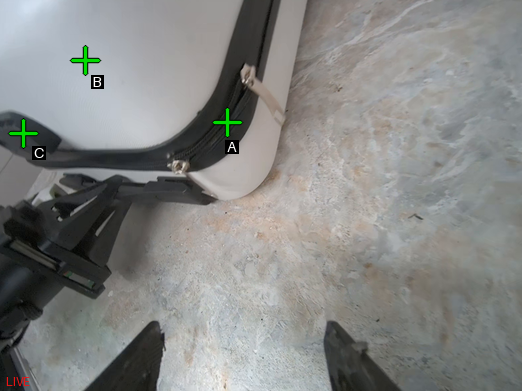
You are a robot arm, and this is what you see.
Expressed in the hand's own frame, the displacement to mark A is 0.5 cm left, 6.7 cm up and 9.2 cm forward.
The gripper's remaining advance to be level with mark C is 7.1 cm.
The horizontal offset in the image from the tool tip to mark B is 5.7 cm left.
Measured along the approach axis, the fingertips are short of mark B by 3.9 cm.
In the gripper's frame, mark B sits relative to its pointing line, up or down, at 9.5 cm up.
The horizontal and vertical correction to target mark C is 12.0 cm left and 6.5 cm up.
